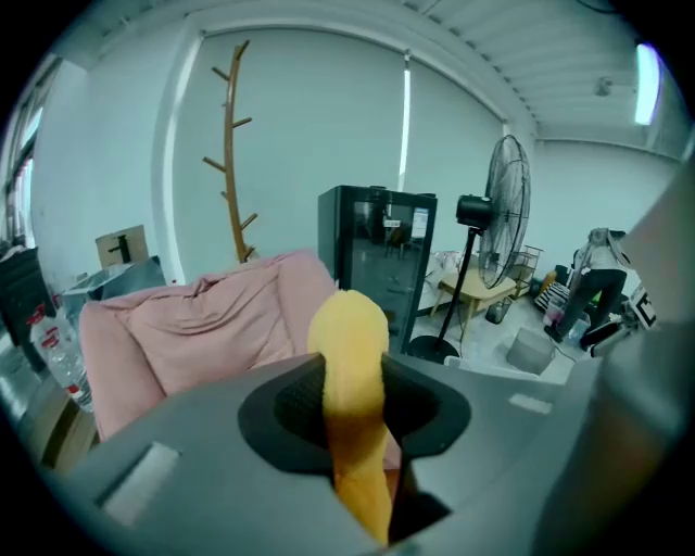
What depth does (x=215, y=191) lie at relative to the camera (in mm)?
800

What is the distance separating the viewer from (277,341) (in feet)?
1.265

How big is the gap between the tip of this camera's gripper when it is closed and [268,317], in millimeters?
340

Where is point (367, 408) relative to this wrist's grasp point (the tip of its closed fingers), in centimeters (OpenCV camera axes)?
(0.2, 2.3, -3.0)

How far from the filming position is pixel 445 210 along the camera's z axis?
1.459 m

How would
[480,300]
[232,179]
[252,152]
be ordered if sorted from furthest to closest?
[480,300] → [252,152] → [232,179]

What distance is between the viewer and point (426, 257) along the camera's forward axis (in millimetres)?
627

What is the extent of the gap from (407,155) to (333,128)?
0.639 m

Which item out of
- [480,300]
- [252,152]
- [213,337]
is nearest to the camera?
[213,337]

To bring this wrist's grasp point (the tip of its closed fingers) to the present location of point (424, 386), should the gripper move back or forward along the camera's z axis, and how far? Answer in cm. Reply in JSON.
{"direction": "back", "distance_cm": 5.2}

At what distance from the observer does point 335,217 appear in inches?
18.76

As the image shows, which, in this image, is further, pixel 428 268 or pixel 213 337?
pixel 428 268

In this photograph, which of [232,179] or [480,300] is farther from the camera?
[480,300]

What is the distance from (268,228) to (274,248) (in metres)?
0.139

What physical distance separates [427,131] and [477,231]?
43.55 inches

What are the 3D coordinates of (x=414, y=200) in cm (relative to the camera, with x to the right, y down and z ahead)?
(21.9, -26.2, 51.3)

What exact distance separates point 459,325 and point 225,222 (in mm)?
2165

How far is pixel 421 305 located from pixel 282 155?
1682 millimetres

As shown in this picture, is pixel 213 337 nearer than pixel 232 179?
Yes

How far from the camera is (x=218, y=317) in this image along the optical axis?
0.294 metres

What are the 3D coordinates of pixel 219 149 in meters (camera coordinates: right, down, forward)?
(-0.820, -0.803, 0.709)

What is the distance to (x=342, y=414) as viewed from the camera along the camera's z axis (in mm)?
79

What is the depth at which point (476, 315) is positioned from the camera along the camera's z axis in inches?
62.09

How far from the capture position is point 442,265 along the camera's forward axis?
1504mm

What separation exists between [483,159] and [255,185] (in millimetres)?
2379

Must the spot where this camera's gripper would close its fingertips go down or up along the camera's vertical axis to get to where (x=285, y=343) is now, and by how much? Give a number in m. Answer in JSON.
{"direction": "down", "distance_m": 0.124}

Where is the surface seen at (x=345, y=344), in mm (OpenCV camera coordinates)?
(-2, 37, 86)
